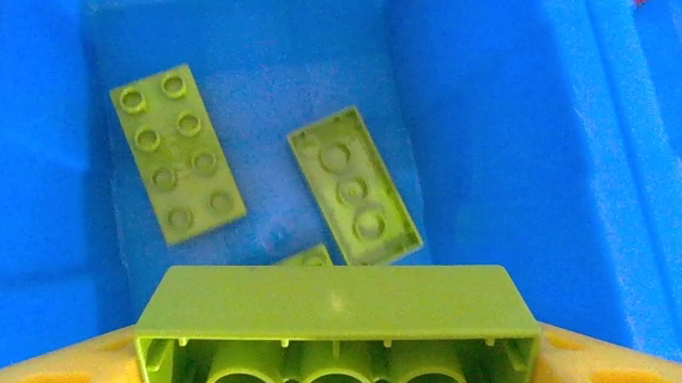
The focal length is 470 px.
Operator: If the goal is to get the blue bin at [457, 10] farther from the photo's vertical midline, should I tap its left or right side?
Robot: left
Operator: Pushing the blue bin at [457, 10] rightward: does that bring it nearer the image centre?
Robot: no
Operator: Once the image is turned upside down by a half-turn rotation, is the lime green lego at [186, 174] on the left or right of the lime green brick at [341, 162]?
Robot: right
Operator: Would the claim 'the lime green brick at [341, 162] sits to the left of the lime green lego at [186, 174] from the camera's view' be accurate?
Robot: no
